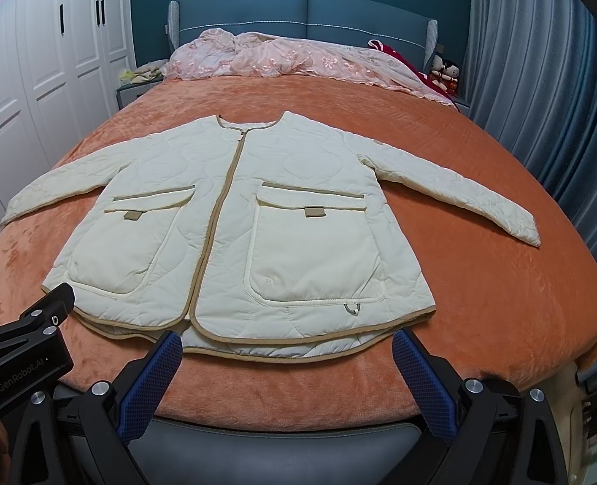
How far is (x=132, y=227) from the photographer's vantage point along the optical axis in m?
0.315

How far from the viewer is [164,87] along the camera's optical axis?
1042 mm

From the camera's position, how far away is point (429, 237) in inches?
14.71

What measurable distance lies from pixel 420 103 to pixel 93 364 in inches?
58.62

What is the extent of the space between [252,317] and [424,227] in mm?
304

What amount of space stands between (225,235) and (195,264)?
2.19 inches

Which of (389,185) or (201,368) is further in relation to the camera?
(389,185)

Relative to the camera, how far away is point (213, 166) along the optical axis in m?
0.443

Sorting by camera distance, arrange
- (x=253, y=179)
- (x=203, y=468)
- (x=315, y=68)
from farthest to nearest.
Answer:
1. (x=315, y=68)
2. (x=253, y=179)
3. (x=203, y=468)

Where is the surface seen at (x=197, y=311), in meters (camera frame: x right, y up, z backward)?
(-0.099, -0.067, -0.237)

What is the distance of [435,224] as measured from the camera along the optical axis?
39.8 centimetres

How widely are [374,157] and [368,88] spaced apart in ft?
3.175

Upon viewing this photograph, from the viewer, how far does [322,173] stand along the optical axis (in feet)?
1.417

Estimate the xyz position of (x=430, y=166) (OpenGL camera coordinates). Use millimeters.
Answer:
(294, 172, -513)

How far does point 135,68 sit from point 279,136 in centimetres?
197.9

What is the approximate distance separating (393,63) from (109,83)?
6.329ft

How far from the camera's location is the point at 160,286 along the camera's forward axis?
0.829 feet

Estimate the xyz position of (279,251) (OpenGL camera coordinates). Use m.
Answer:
(-0.021, -0.010, -0.299)

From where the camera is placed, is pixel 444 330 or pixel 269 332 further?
pixel 444 330

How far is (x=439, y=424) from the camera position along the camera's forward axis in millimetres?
62

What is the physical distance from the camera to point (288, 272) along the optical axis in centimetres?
27.5

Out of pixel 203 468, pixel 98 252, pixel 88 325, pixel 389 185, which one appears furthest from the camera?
pixel 389 185

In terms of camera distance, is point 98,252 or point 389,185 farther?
point 389,185
